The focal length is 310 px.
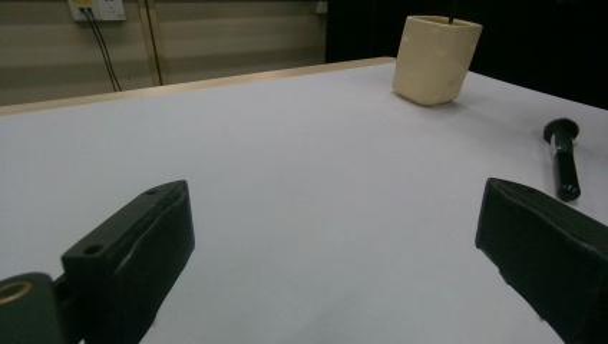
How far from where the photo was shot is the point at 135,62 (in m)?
1.33

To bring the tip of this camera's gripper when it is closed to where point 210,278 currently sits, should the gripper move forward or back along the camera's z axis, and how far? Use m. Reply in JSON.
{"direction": "forward", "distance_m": 0.073}

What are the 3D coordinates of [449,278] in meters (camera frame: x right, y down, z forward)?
(0.093, 0.068, 0.199)

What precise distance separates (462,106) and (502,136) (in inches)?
3.71

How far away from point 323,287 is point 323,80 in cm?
39.1

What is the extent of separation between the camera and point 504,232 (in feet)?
0.27

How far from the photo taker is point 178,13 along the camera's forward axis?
52.65 inches

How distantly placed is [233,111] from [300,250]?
236 mm

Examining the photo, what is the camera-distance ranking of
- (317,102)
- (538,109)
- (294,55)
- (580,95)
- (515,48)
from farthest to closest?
(294,55) → (515,48) → (580,95) → (538,109) → (317,102)

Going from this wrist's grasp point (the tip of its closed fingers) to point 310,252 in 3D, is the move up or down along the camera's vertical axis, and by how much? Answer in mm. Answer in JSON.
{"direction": "down", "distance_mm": 47}

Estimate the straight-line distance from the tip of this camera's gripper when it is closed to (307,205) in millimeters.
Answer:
136

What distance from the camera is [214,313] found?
168 millimetres

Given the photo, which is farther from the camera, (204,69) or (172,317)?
(204,69)

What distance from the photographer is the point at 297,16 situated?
1.66 m

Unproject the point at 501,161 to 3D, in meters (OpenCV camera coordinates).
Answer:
(0.212, -0.012, 0.333)

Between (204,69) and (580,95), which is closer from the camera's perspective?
(580,95)

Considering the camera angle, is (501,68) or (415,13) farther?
(415,13)

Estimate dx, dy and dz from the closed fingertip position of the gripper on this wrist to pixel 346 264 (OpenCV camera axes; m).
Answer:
(0.018, 0.052, 0.089)

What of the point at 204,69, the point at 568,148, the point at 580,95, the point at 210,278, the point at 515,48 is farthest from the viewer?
the point at 204,69

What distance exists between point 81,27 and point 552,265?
59.50 inches

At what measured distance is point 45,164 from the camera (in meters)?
0.27

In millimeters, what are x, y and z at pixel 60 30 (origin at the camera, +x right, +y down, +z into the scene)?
(-884, -515, 1122)

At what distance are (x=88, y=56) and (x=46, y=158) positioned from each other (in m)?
1.20

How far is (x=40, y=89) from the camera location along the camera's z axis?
3.833 feet

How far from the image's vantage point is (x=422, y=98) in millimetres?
440

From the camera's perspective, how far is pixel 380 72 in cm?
58.0

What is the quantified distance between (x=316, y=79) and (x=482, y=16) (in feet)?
2.44
